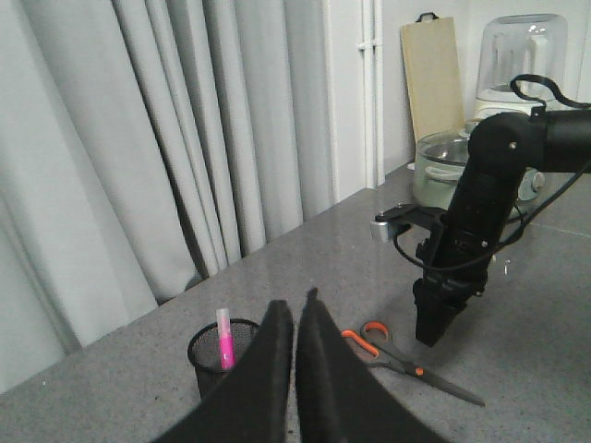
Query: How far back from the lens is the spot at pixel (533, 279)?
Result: 0.738m.
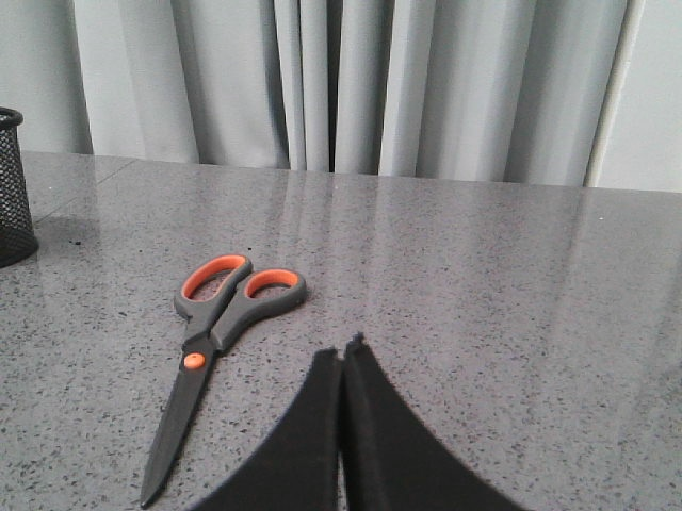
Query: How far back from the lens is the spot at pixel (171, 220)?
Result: 0.467m.
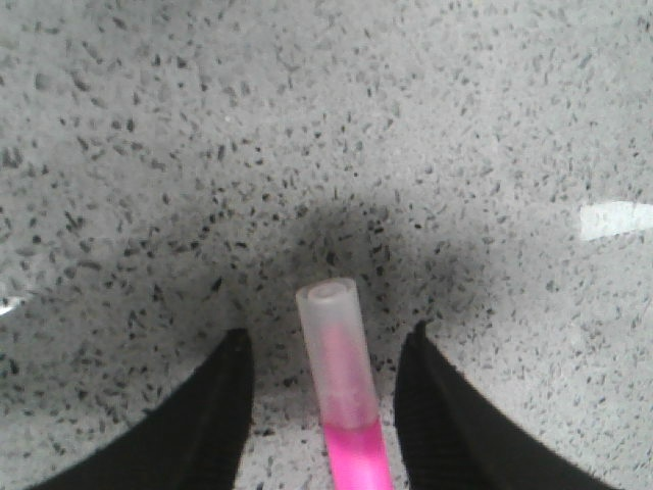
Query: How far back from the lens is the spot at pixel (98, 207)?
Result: 0.104m.
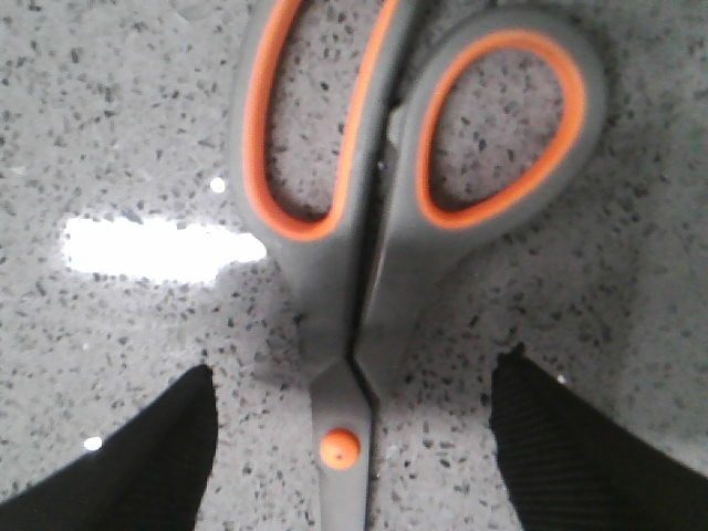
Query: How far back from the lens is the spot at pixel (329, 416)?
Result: 0.139m.
